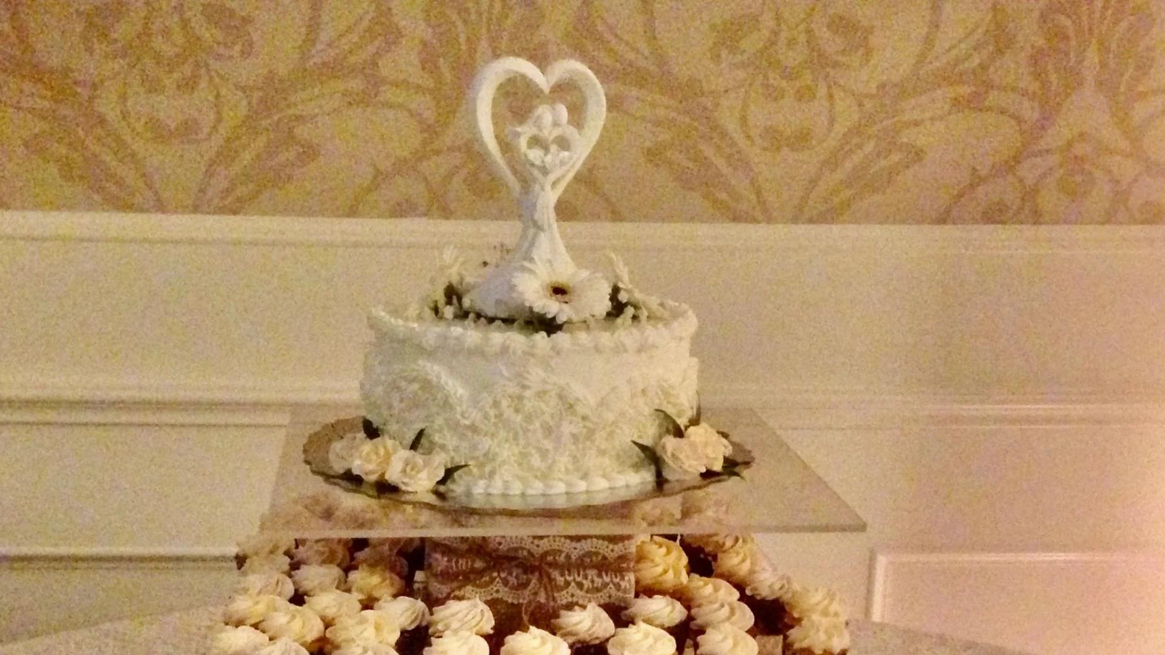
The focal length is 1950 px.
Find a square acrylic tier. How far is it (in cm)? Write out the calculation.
Pixel: (616, 513)
Edge pixels: (271, 502), (856, 513)
Size in the image = √((856 - 271)² + (513 - 502)²) = 585 px
True size ≈ 40.6 cm
Distance = focal length · true size / size in the image = 1950 · 40.6 / 585 = 135.3 cm
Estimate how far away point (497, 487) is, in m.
1.368
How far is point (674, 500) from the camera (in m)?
1.366
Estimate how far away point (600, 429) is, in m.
1.370
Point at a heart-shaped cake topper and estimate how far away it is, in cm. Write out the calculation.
Pixel: (537, 166)
Edge pixels: (511, 317), (556, 62)
Size in the image = √((556 - 511)² + (317 - 62)²) = 259 px
True size ≈ 18.5 cm
Distance = focal length · true size / size in the image = 1950 · 18.5 / 259 = 139.3 cm
